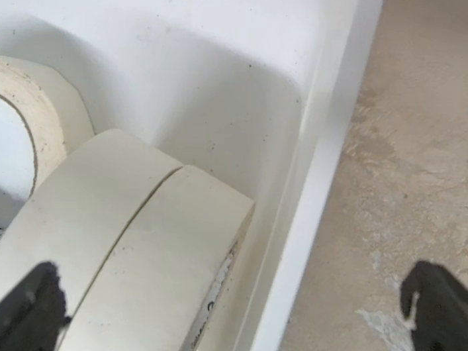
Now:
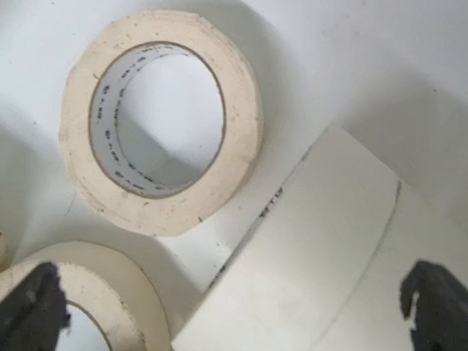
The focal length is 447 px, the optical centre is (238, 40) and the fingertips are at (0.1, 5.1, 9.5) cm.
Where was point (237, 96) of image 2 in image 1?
[42, 125]
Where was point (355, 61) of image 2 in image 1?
[171, 57]
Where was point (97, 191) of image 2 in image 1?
out of view
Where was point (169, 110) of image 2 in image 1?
[5, 154]
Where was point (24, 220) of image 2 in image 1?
out of view
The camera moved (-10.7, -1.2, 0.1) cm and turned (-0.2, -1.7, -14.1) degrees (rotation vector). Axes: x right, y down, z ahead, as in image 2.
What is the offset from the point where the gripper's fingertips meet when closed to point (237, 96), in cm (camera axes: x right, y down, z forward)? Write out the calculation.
In image 1: (42, 125)
Lens distortion: small
With the camera's turn undone = (42, 125) rotated by (0.2, 1.7, 14.1) degrees = (43, 74)
Parallax in x = 43 - 237 = -194 px
Pixels from centre = 43 - 238 = -195 px
Depth = (focal length * move right - pixels from centre * move ahead) / parallax = (447 * (-10.7) - (-195) * 0.1) / (-194) = (-4782.9 - (-19.5)) / (-194) = -4763.4 / (-194) = 24.6 cm
Right of the camera: about -0.1 cm
Down from the camera: about 2.9 cm
From the fingertips = (right, down, depth) - fingertips = (-0.1, 2.9, 24.6) - (0.1, 5.1, 9.5) = (-0.2, -2.2, 15.1) cm
Between the fingers? no
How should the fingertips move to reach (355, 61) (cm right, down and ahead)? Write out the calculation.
In image 1: (171, 57)
Lens distortion: small
With the camera's turn undone = (171, 57) rotated by (0.2, 1.7, 14.1) degrees = (182, 40)
Parallax in x = 182 - 355 = -173 px
Pixels from centre = 182 - 238 = -56 px
Depth = (focal length * move right - pixels from centre * move ahead) / parallax = (447 * (-10.7) - (-56) * 0.1) / (-173) = (-4782.9 - (-5.6)) / (-173) = -4777.3 / (-173) = 27.6 cm
Right of the camera = (x - centre x) * depth / focal length = (355 - 238) * 27.6 / 447 = 7.2 cm
Down from the camera = (y - centre y) * depth / focal length = (61 - 40) * 27.6 / 447 = 1.3 cm
From the fingertips = (right, down, depth) - fingertips = (7.2, 1.3, 27.6) - (0.1, 5.1, 9.5) = (7.1, -3.8, 18.1) cm
Between the fingers? no
